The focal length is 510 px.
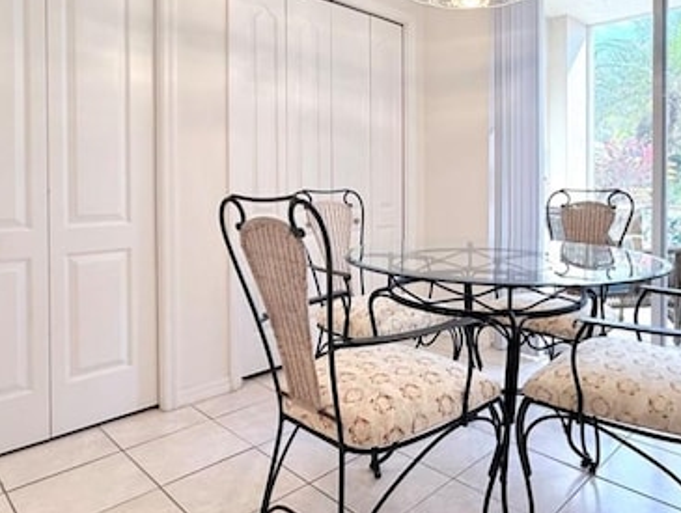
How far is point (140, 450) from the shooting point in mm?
2323

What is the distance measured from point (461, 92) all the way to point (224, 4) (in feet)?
5.59

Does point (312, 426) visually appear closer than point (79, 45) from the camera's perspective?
Yes

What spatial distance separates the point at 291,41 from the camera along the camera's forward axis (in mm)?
2909

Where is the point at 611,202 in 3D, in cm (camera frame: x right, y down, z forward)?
(142, -29, 251)

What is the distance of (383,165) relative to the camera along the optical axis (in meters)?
3.50

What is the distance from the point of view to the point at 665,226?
2567 mm

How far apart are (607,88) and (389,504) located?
8.88 feet

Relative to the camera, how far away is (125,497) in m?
2.00

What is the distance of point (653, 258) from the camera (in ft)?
6.19

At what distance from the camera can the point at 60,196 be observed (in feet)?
7.60

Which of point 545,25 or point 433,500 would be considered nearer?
point 433,500

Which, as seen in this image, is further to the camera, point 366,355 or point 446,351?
point 446,351

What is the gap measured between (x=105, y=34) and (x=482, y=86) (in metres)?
2.27

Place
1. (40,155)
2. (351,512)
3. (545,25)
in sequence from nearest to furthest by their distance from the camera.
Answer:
(351,512) < (40,155) < (545,25)

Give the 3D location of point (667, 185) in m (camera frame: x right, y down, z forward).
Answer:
(1.75, -0.38, 2.53)

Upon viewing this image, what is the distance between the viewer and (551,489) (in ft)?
6.09

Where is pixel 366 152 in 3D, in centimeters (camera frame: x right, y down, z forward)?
(19, -72, 338)

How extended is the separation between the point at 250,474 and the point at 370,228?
5.91 ft

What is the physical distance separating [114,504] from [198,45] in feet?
6.41

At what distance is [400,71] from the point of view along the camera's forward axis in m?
3.50

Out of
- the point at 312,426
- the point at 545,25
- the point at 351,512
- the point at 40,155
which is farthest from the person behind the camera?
the point at 545,25

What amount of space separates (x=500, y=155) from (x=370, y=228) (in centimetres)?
100
